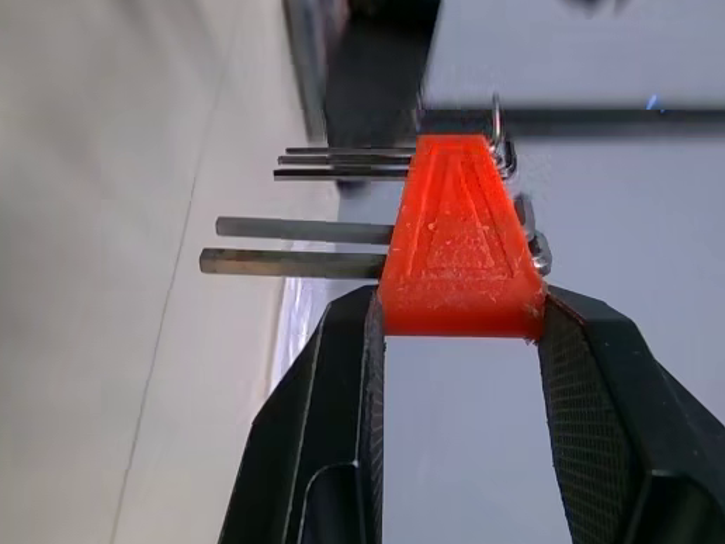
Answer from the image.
The distance from the camera to the orange holder at pixel column 460, row 238 is 10.3 cm.
Straight-line distance, the spot at column 351, row 464 to the orange holder at pixel column 460, row 238: 5.4 cm.
As far as I can tell, the spot at column 273, row 428 is 6.6 cm from the camera.
The depth of the spot at column 453, row 217 minus the depth of the spot at column 351, row 464 comes out to 4.8 cm.
Along the camera's viewing axis, the spot at column 464, row 326 is 9.2 cm out.
As the crow flies, the spot at column 308, row 460 to the spot at column 464, row 326 is 4.0 cm.
Between the spot at column 453, row 217 and the spot at column 520, row 288, the distance is 2.2 cm.
Measured from the camera, the spot at column 308, row 361 is 7.3 cm away.
